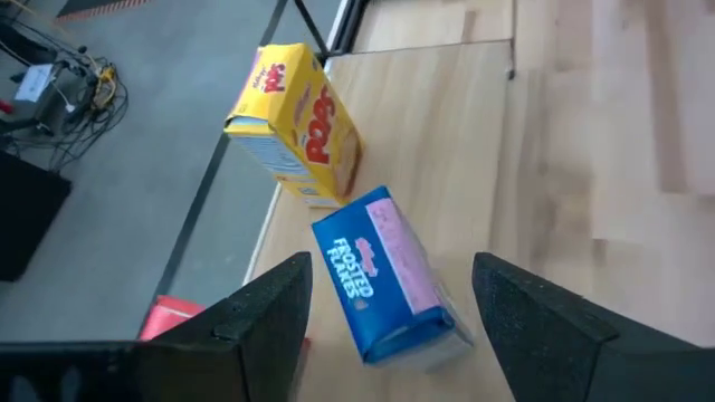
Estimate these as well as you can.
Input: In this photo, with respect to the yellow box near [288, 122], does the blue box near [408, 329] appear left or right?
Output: Right.
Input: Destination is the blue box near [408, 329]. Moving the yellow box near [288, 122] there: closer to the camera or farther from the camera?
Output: Closer.
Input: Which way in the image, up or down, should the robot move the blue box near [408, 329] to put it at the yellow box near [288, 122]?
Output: Up.
